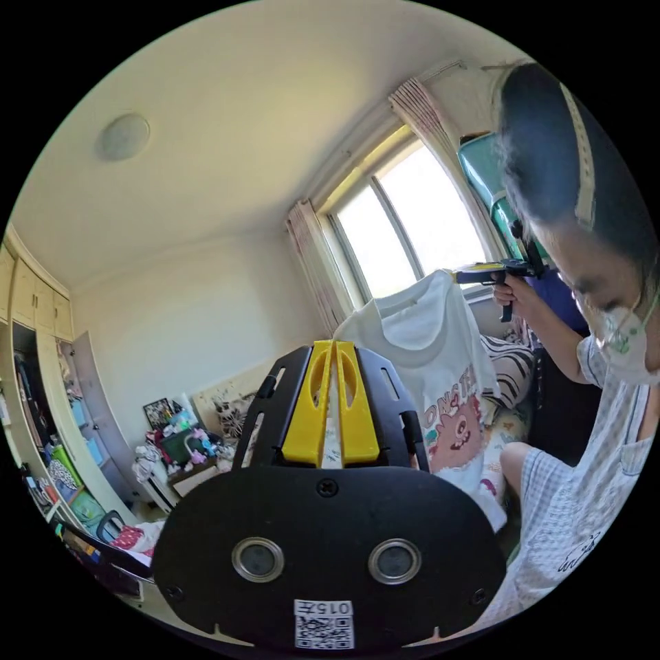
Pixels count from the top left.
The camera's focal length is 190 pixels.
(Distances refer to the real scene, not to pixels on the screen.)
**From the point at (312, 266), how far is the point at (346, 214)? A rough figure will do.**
About 86 centimetres.

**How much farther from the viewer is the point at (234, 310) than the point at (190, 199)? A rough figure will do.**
About 97 centimetres.

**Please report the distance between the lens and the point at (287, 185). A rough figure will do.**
About 193 centimetres.

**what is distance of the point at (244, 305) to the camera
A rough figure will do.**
About 242 centimetres.

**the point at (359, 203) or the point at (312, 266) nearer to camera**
The point at (359, 203).

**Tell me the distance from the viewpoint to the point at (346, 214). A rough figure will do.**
About 229 centimetres.

